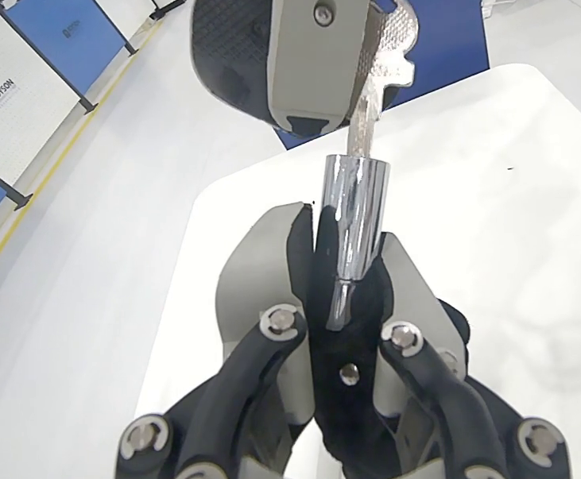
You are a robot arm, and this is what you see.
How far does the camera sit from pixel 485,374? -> Its depth is about 29.6 centimetres.
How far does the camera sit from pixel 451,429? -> Its depth is about 6.6 centimetres.
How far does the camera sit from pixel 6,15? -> Its depth is about 354.2 centimetres.
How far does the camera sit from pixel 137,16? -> Its depth is about 534.8 centimetres.
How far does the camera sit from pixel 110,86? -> Its depth is about 450.7 centimetres.
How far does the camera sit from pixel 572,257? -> Its depth is about 31.7 centimetres.
